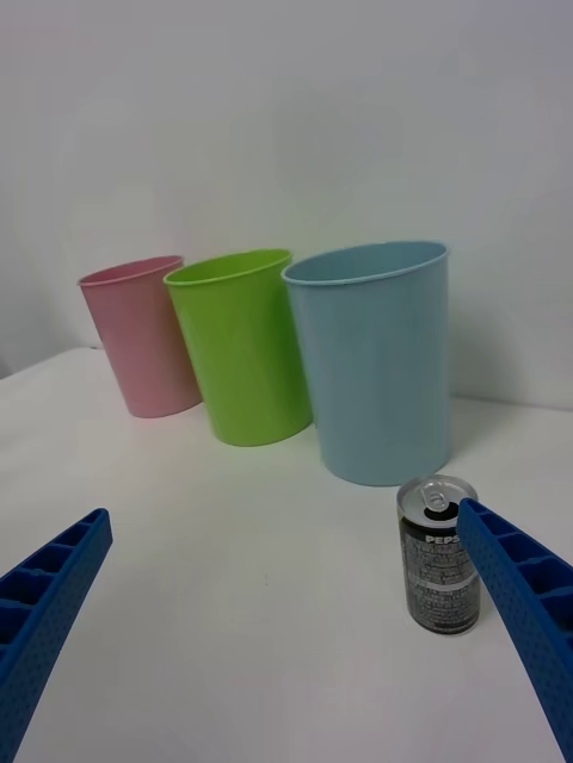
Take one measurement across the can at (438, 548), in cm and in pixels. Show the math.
True size ≈ 11.1 cm
Opposite edges: (435, 475), (442, 633)
Size in the image = √((442 − 435)² + (633 − 475)²) = 158 px
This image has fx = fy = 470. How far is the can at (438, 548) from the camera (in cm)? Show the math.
Depth = focal length × true size ÷ size in the image = 470 × 11.1 ÷ 158 = 33.0 cm
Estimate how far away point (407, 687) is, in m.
0.300
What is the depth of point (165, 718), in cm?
31.0
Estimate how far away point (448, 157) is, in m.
0.513
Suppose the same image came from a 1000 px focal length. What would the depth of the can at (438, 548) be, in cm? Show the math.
Depth = focal length × true size ÷ size in the image = 1000 × 11.1 ÷ 158 = 70.3 cm
